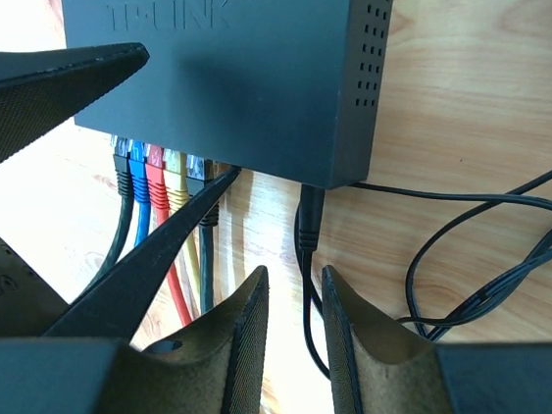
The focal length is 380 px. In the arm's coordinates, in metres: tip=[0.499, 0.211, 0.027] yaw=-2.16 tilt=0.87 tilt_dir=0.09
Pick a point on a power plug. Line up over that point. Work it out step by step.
Power plug: pixel (308, 209)
Going straight down, the gripper lands at: (304, 272)
Offset right in the picture ~ 0.012 m
Offset up in the picture ~ 0.029 m
Picture right, in the arm's axes = (cos(yaw), sin(yaw)) = (cos(-2.16), sin(-2.16)) = (-0.556, -0.831)
Picture up, in the arm's axes = (-sin(yaw), cos(yaw)) = (0.831, -0.556)
Move = offset right * picture right + offset up * picture up = 0.012 * (-0.556, -0.831) + 0.029 * (0.831, -0.556) = (0.017, -0.026) m
Target = tip + move = (0.499, 0.211) + (0.017, -0.026) = (0.516, 0.185) m
Distance to move = sqrt(0.017**2 + (-0.026)**2) = 0.031 m
Lined up before the move (within 0.02 m)? 0.031 >= 0.02, so no
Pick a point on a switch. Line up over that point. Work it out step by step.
Switch: pixel (234, 79)
Going straight down, the gripper lands at: (304, 272)
Offset right in the picture ~ -0.010 m
Offset up in the picture ~ 0.071 m
Picture right, in the arm's axes = (cos(yaw), sin(yaw)) = (cos(-2.16), sin(-2.16)) = (-0.556, -0.831)
Picture up, in the arm's axes = (-sin(yaw), cos(yaw)) = (0.831, -0.556)
Move = offset right * picture right + offset up * picture up = -0.010 * (-0.556, -0.831) + 0.071 * (0.831, -0.556) = (0.065, -0.031) m
Target = tip + move = (0.499, 0.211) + (0.065, -0.031) = (0.564, 0.180) m
Distance to move = sqrt(0.065**2 + (-0.031)**2) = 0.072 m
Lined up before the move (within 0.02 m)? 0.072 >= 0.02, so no
